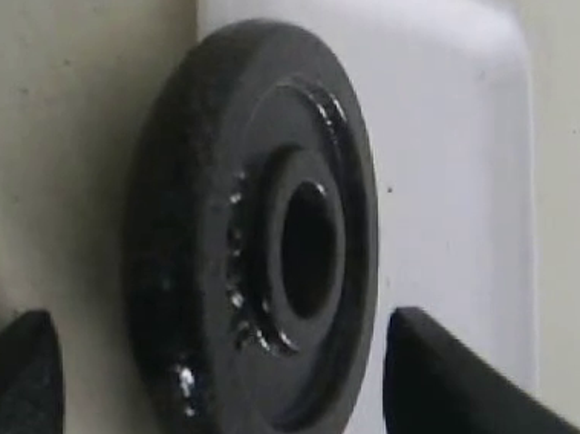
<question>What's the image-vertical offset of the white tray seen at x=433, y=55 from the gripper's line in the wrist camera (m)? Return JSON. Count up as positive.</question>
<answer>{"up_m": 0.016}</answer>
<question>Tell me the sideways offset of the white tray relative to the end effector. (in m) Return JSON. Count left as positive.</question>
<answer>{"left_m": -0.074}</answer>
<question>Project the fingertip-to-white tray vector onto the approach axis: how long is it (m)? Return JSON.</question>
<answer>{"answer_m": 0.152}</answer>
